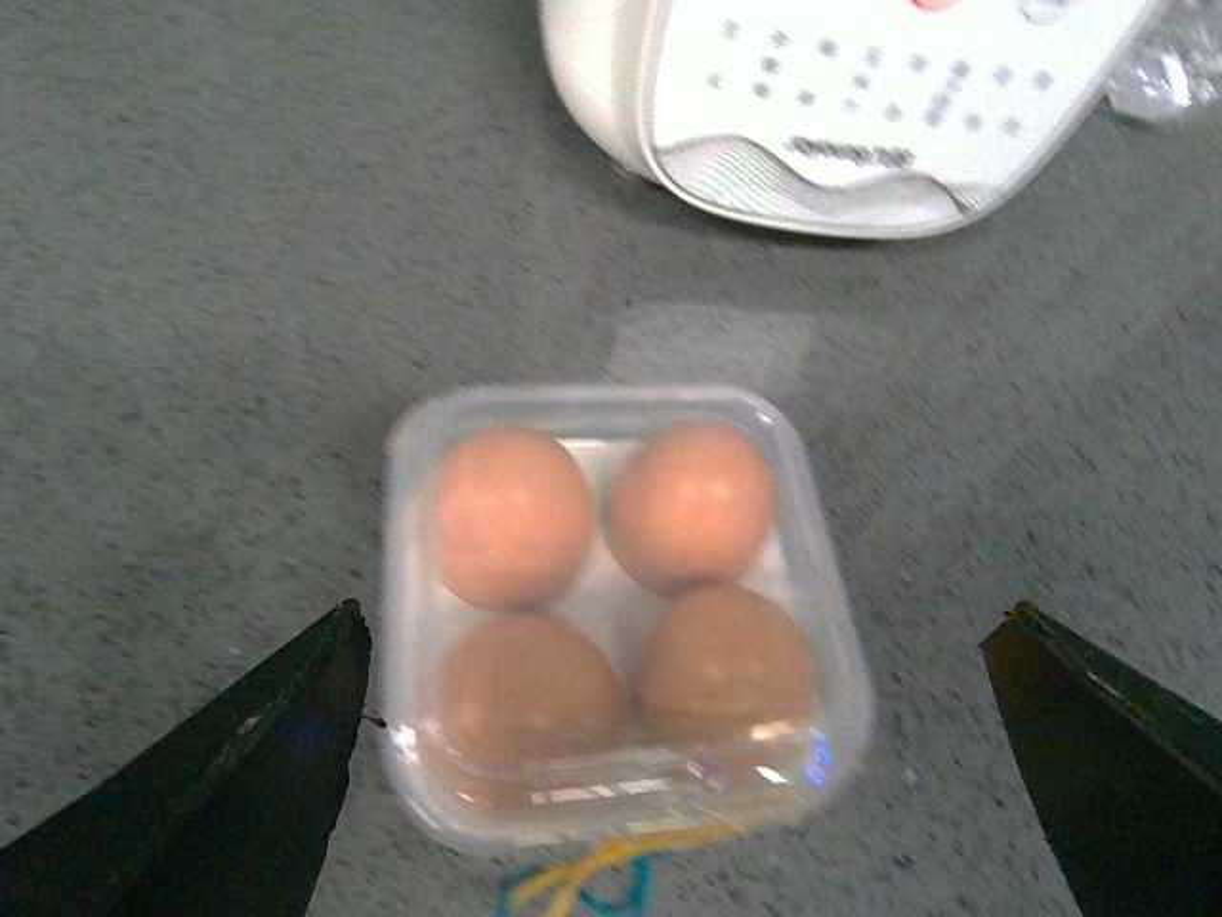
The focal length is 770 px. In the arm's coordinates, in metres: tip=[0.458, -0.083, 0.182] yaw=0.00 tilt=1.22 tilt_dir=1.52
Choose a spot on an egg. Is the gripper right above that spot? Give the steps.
Egg: at (694, 497)
Where the gripper would land: (607, 782)
Offset right in the picture ≈ 0.016 m
Offset up in the picture ≈ 0.057 m
Picture right, in the arm's axes = (cos(yaw), sin(yaw)) = (cos(0.00), sin(0.00)) = (1.000, 0.000)
Picture up, in the arm's axes = (-sin(yaw), cos(yaw)) = (0.000, 1.000)
Move = offset right × picture right + offset up × picture up = 0.016 × (1.000, 0.000) + 0.057 × (0.000, 1.000) = (0.016, 0.057) m
New position = tip + move = (0.458, -0.083) + (0.016, 0.057) = (0.474, -0.026) m
Distance to move = √(0.016² + 0.057²) = 0.059 m
Lined up (within 0.02 m)? 0.059 ≥ 0.02, so no
